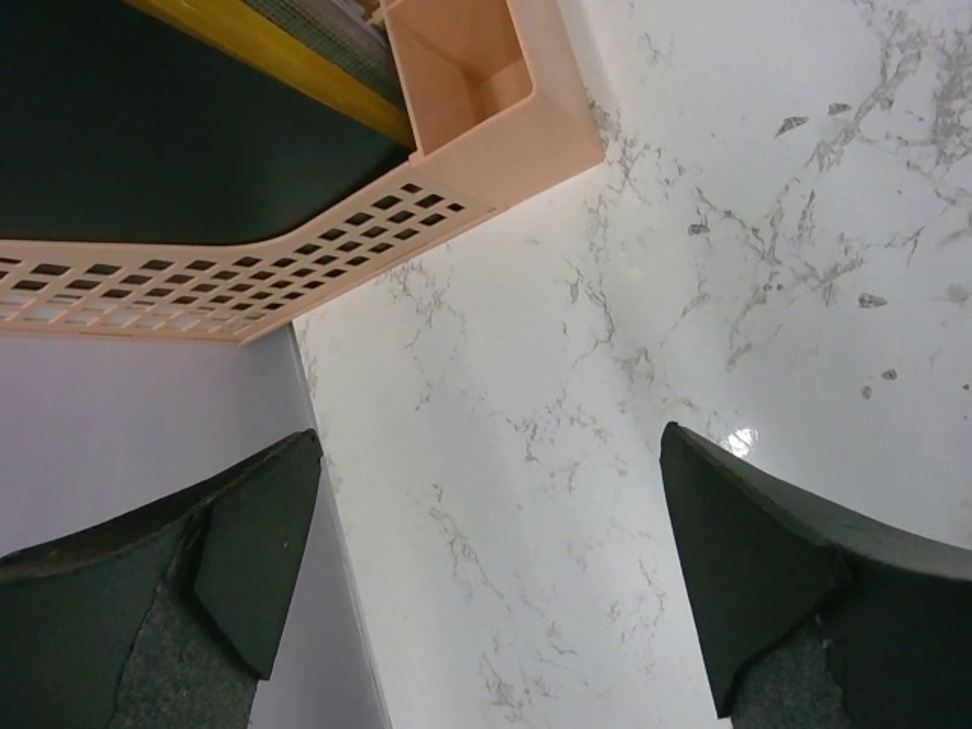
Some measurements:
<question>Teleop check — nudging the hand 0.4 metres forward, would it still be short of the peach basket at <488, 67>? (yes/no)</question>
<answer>No</answer>
